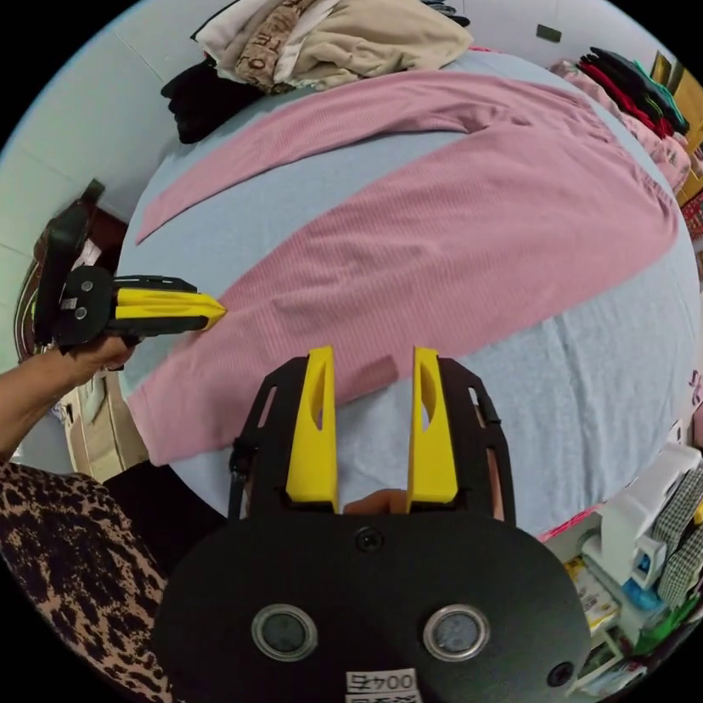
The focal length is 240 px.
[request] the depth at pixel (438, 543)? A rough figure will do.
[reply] The z-distance from the camera to pixel (438, 543) is 41 mm.
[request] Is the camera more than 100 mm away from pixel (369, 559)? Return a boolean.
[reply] false
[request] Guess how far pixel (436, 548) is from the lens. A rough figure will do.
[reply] From the viewpoint of this photo, pixel (436, 548) is 40 mm away.
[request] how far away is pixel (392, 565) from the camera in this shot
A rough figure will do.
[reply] The camera sees pixel (392, 565) at a depth of 38 mm.
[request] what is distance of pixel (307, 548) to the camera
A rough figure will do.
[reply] The distance between the lens and pixel (307, 548) is 42 mm.
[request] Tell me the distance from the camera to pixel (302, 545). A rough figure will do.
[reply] From the look of it, pixel (302, 545) is 43 mm from the camera.
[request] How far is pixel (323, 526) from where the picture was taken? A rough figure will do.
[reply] The z-distance from the camera to pixel (323, 526) is 47 mm.
